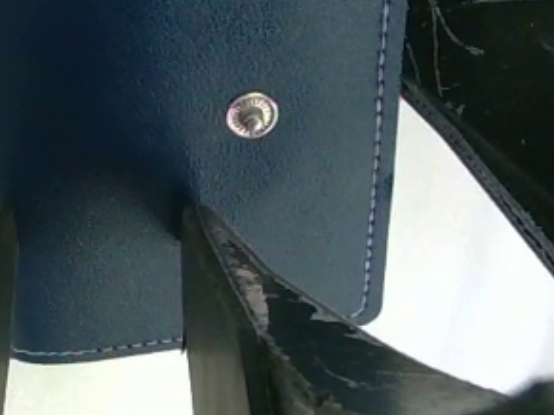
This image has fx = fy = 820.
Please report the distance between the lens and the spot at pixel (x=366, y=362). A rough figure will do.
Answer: Maybe 3 inches.
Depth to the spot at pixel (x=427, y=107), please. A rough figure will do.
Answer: 6 inches, roughly.
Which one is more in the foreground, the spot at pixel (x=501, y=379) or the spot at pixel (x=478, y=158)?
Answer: The spot at pixel (x=478, y=158).
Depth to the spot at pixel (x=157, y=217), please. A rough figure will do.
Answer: Estimated at 6 inches.
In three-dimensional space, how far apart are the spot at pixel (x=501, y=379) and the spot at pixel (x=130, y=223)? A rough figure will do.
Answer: Best guess: 14 inches.
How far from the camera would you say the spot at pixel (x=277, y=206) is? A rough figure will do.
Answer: 6 inches.
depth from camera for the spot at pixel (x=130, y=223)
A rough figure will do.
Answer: It's about 6 inches away.
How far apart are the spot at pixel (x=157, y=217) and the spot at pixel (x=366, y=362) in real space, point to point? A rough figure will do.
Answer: Approximately 3 inches.
